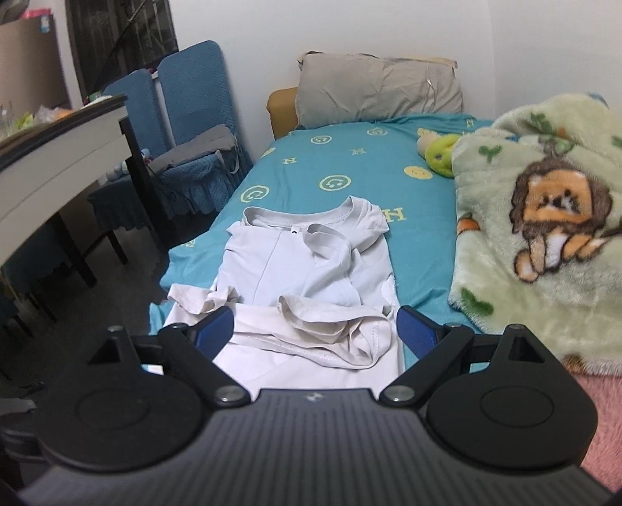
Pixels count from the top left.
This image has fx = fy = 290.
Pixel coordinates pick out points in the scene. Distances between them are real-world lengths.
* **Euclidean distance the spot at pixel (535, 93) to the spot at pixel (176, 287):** 128.8 centimeters
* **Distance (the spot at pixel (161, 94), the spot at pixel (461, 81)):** 151.9 centimeters
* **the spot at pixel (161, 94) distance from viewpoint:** 124.4 centimeters
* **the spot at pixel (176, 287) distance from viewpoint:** 32.1 centimeters
